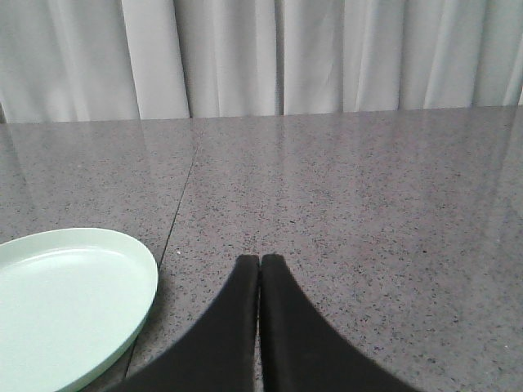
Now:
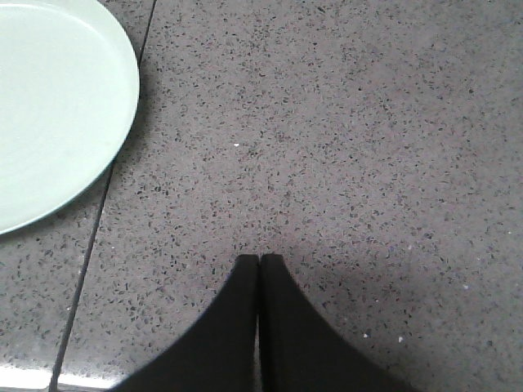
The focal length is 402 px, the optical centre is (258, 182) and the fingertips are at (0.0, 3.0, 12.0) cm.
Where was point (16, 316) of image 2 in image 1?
out of view
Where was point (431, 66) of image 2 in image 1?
[387, 241]
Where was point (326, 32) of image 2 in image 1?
[299, 233]
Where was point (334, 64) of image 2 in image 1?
[310, 250]
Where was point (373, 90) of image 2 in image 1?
[346, 261]
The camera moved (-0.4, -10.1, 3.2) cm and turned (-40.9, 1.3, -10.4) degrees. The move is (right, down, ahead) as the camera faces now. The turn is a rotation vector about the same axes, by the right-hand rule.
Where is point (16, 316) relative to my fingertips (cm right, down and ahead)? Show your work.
Same point in image 1: out of view, so can't triangulate
Depth ≈ 20.8 cm
Right of the camera ≈ -12.3 cm
Down from the camera ≈ 6.9 cm
Offset = (right, down, depth) - fingertips = (-12.3, 6.9, 20.8) - (0.0, 3.0, 12.0) = (-12.3, 3.9, 8.8) cm
Is that point where the fingertips would close? no
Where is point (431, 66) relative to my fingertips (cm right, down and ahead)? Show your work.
Same point in image 1: (387, 241)
Lens distortion: small
Without the rotation = (387, 241) rotated by (40.9, -1.3, 10.4) degrees = (410, -44)
Disparity in y = -44 - 66 = -110 px
Pixels from centre = -44 - 182 = -226 px
Depth = (focal length * move down - pixels from centre * move ahead) / disparity = (402 * (-10.1) - (-226) * 3.2) / (-110) = (-4060.2 - (-723.2)) / (-110) = -3337 / (-110) = 30.3 cm
Right of the camera = (x - centre x) * depth / focal length = (431 - 258) * 30.3 / 402 = 13.0 cm
Down from the camera = (y - centre y) * depth / focal length = (66 - 182) * 30.3 / 402 = -8.7 cm
Offset = (right, down, depth) - fingertips = (13.0, -8.7, 30.3) - (0.0, 3.0, 12.0) = (13.0, -11.7, 18.3) cm
Is that point where the fingertips would close? no
